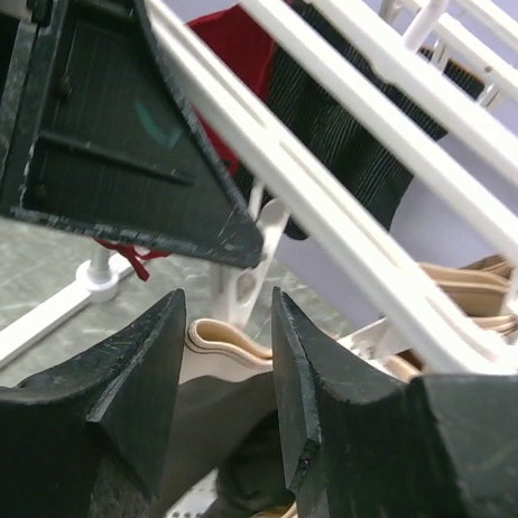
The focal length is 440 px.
Input: How far off is the pale beige waistband located at x=231, y=343 from whoever took this picture in millimeters? Answer in a sentence.
Output: From where the picture was taken, the pale beige waistband located at x=231, y=343 is about 162 mm away.
